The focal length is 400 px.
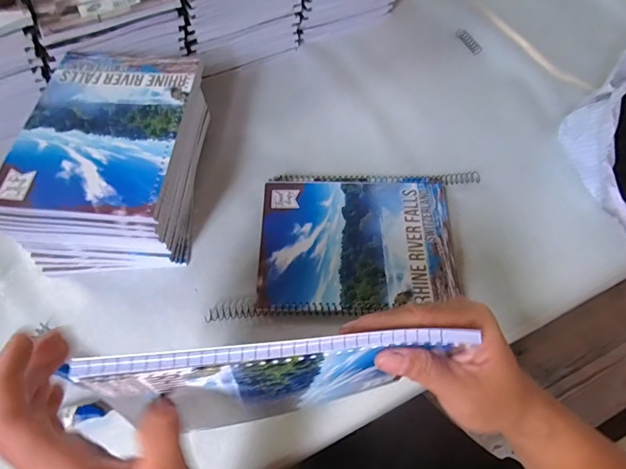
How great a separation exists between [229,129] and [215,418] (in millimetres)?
339

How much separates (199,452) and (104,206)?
22.2 cm

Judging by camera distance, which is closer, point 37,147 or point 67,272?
point 37,147

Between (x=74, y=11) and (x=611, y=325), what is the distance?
49.15 inches

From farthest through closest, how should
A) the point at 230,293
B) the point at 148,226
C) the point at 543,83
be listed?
the point at 543,83
the point at 230,293
the point at 148,226

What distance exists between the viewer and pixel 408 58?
1.899ft

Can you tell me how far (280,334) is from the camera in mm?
384

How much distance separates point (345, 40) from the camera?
59.3 centimetres

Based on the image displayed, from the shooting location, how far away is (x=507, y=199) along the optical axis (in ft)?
1.490

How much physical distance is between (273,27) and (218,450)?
501 millimetres

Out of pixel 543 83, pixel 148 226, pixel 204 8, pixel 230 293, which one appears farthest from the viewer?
pixel 543 83

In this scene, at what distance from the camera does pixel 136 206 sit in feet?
1.116

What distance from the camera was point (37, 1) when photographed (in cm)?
44.2

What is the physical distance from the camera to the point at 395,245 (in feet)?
1.373

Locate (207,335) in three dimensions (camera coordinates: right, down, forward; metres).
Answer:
(-0.100, 0.096, 0.382)

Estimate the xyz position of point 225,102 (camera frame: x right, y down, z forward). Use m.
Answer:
(-0.114, -0.171, 0.526)

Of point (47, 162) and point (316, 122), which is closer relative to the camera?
point (47, 162)

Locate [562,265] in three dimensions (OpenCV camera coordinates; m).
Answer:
(0.251, 0.031, 0.407)

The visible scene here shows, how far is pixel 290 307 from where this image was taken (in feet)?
1.263

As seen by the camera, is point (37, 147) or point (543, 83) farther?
point (543, 83)

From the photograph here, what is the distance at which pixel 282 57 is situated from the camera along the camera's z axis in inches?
22.57

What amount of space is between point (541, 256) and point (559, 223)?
0.163 ft

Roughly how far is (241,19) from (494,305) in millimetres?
449
